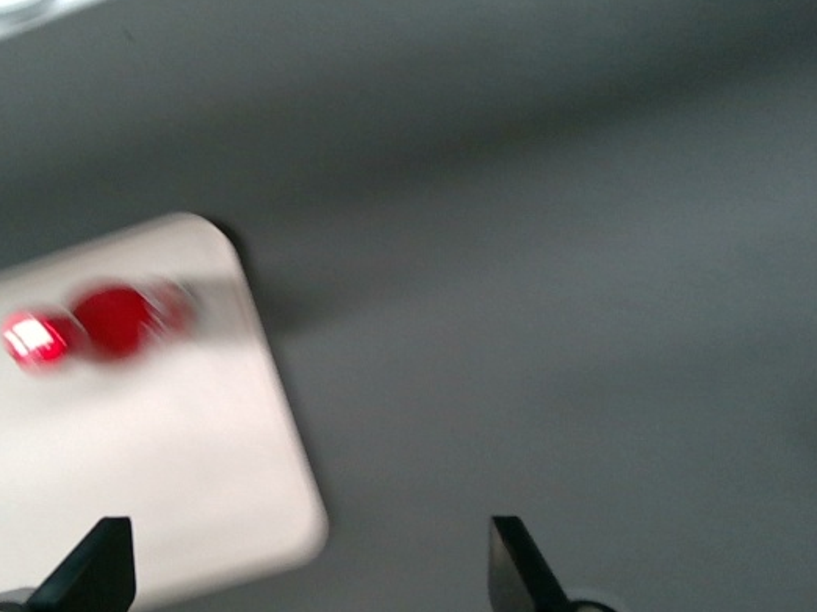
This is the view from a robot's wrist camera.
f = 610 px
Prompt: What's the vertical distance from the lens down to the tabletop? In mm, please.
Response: 447

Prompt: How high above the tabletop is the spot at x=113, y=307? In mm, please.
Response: 107

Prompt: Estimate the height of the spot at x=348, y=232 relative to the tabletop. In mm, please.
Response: 0

